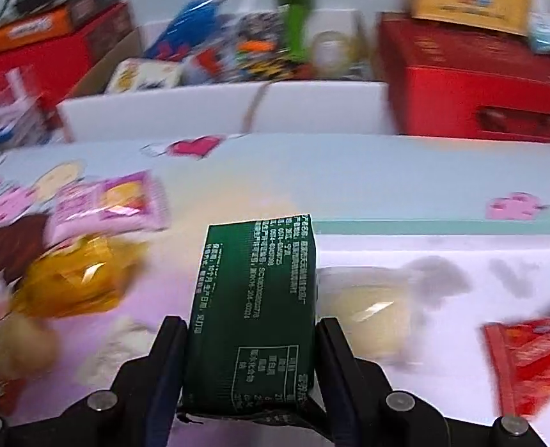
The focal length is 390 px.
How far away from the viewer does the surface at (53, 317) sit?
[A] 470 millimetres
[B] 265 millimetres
B
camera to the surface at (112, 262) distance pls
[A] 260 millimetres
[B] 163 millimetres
A
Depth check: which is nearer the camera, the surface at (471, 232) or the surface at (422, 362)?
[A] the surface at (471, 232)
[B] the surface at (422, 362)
B
